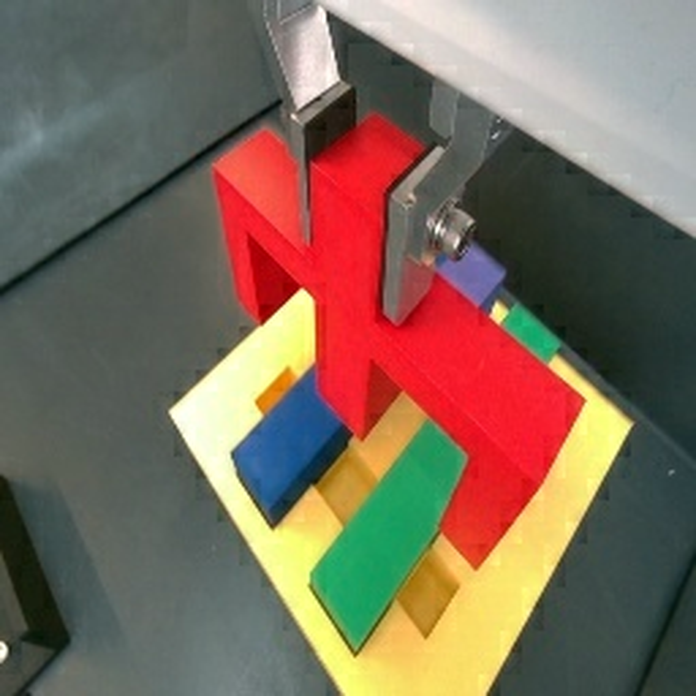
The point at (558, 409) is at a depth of 0.134 metres.
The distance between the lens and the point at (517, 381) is 0.139 metres.
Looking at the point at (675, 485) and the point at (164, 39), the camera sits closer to the point at (675, 485).
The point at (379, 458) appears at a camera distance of 0.284 metres.
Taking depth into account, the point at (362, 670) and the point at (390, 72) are 0.382 metres apart.
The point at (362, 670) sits 0.232 metres from the camera.
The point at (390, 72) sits 0.411 metres from the camera.
